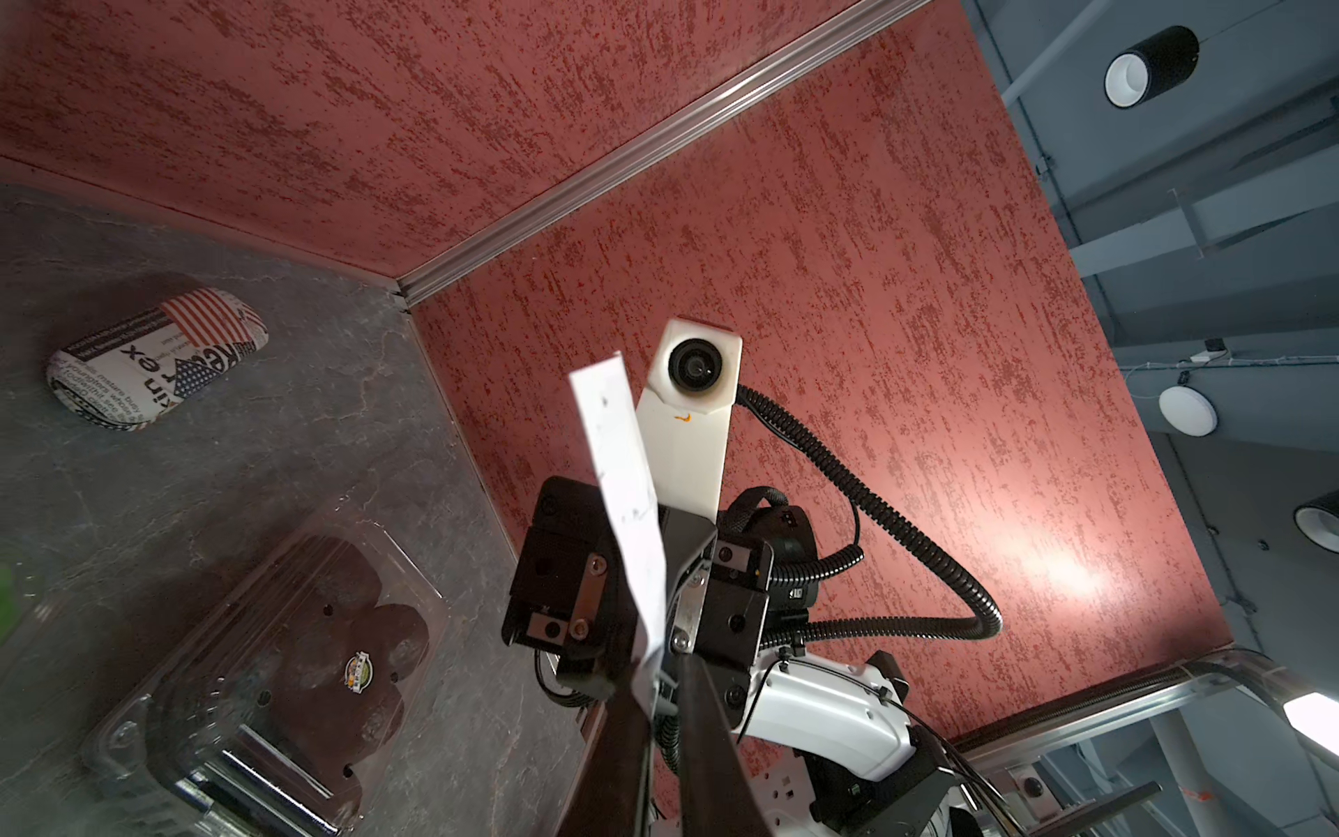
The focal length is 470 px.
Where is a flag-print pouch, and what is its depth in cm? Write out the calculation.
Location: (155, 358)
Opposite edges: (137, 315), (180, 404)
Apparent size = sqrt((180 - 137)^2 + (404 - 315)^2) = 99 px
Physical size ≈ 6.8 cm
Distance = focal length * physical size / apparent size = 470 * 6.8 / 99 = 32.3 cm
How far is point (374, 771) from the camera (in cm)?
31.5
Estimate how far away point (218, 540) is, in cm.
36.0
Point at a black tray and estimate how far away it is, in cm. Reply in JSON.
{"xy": [312, 653], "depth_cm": 31.0}
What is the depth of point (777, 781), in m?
0.431
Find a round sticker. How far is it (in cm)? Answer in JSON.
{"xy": [356, 669], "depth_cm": 32.9}
